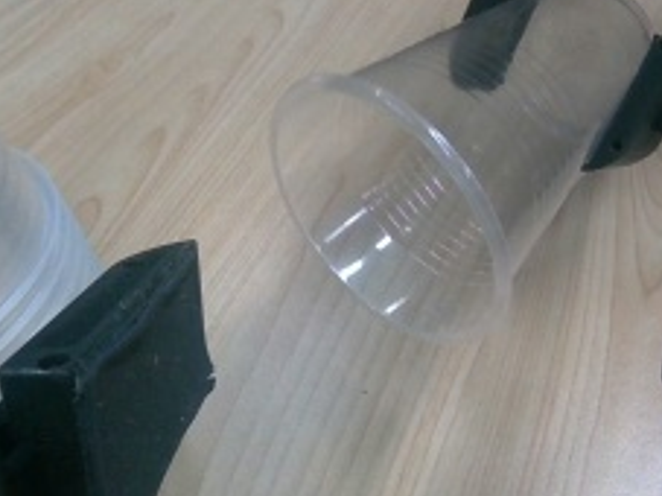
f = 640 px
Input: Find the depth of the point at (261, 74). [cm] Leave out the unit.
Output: 33.2
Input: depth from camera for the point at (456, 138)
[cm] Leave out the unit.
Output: 12.0
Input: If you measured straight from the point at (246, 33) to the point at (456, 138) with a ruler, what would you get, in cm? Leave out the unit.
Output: 26.9
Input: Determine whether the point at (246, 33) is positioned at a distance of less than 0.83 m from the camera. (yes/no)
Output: yes
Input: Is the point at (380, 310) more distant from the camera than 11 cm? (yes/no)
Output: yes
